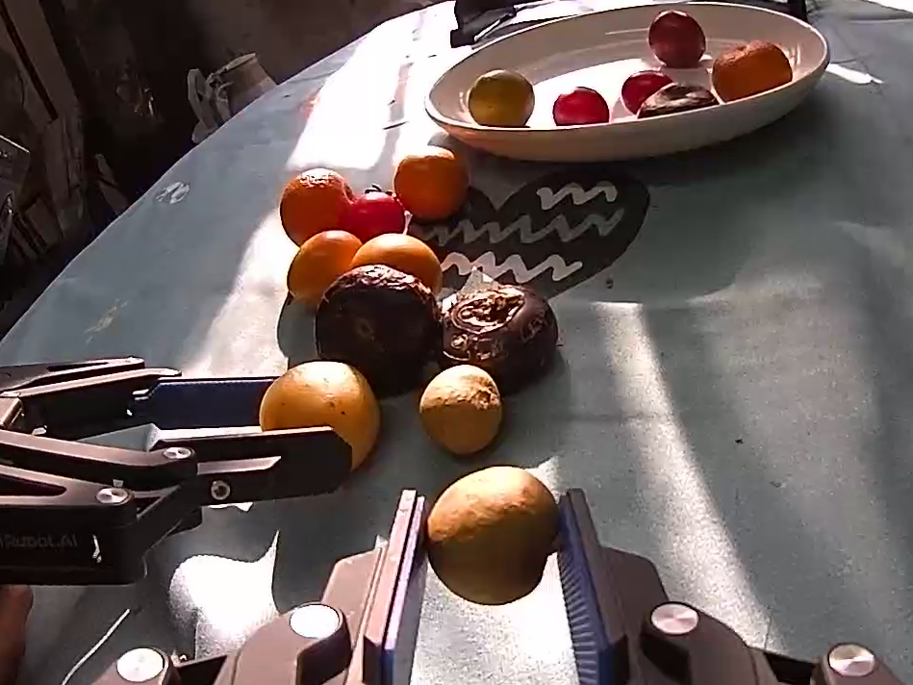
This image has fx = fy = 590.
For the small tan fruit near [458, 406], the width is 2.6 centimetres.
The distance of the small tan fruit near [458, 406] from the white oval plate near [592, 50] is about 36.1 centimetres.
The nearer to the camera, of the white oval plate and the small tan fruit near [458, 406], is the small tan fruit.
